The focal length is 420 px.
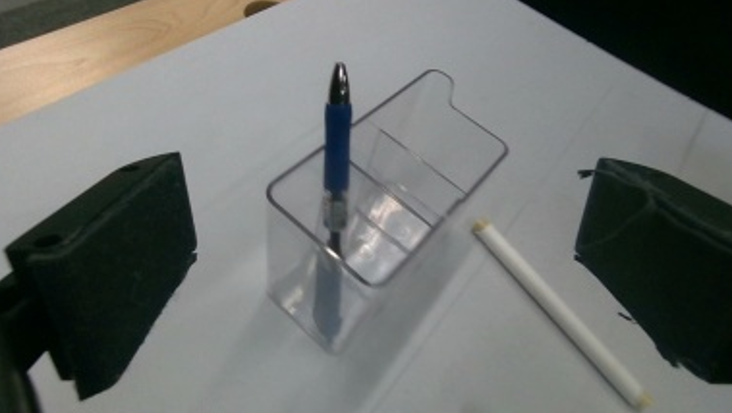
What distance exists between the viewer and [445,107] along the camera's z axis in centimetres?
24.5

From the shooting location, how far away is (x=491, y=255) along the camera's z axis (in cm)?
29.5

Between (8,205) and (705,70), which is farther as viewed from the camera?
(705,70)

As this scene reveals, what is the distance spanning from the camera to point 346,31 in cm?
40.8

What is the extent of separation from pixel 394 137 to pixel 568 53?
0.335 meters

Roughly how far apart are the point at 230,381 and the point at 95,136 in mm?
193

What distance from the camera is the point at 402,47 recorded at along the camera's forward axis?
1.352 feet

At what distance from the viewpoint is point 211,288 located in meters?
0.241

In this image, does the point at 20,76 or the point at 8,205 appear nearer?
the point at 8,205

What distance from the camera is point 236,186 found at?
284 mm

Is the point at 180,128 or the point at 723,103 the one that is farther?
the point at 723,103

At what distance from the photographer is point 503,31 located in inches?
18.44

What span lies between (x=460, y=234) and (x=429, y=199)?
33mm

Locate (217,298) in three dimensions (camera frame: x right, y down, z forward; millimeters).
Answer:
(-86, 53, 239)

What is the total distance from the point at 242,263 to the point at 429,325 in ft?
0.395

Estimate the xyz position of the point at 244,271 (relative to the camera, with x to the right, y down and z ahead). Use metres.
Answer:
(-0.074, 0.039, 0.251)

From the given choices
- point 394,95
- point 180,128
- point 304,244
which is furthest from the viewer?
point 180,128

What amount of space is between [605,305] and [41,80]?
45.4 cm

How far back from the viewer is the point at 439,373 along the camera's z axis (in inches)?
9.46

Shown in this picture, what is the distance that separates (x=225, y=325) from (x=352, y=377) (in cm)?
7.7

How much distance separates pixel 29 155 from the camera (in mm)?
264

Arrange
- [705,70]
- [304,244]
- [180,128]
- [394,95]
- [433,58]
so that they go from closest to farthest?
[304,244] < [394,95] < [180,128] < [433,58] < [705,70]

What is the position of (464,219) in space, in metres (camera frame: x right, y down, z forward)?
(0.072, 0.009, 0.308)
